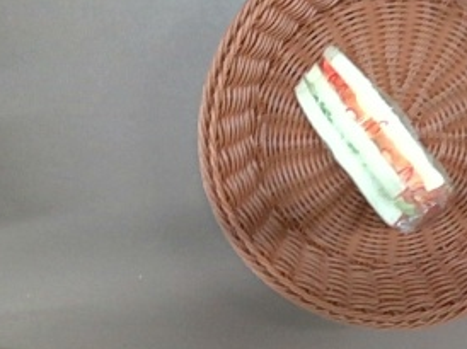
In the real world, how wide is the sandwich at (372, 140), in metres? Answer: 0.054
distance from camera to the basket at (280, 227), in metres? Answer: 0.542
Camera distance of the sandwich at (372, 140), in metres? Answer: 0.442
